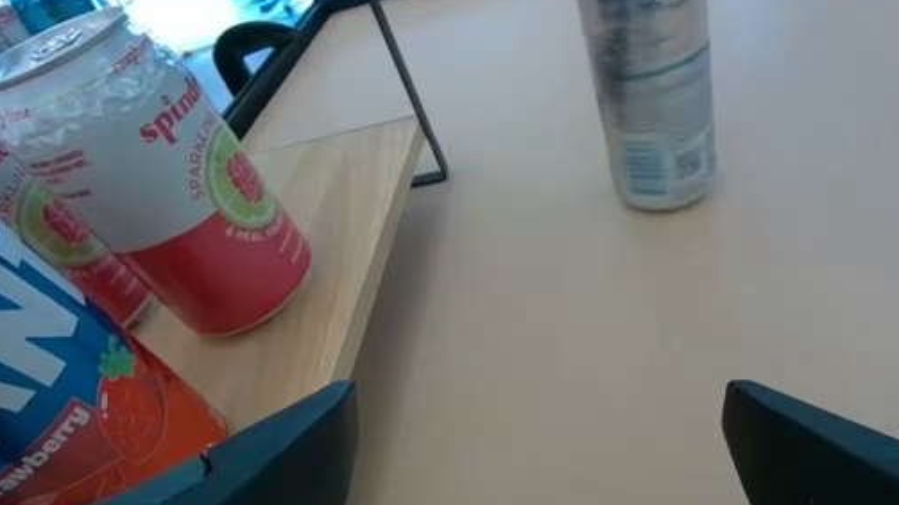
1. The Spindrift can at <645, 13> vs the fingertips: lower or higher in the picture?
Higher
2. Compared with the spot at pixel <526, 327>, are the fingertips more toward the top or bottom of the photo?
Bottom
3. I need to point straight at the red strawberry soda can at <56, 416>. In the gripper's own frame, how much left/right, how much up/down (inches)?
Left by 4.8 inches, then down by 0.9 inches
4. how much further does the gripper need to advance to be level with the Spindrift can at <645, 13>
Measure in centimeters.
Approx. 16.7 centimeters
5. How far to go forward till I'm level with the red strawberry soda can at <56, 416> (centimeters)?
Approx. 3.4 centimeters
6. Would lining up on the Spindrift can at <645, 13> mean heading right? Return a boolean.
True
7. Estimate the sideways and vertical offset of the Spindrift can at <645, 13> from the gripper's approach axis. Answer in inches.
Right by 2.1 inches, then up by 3.5 inches
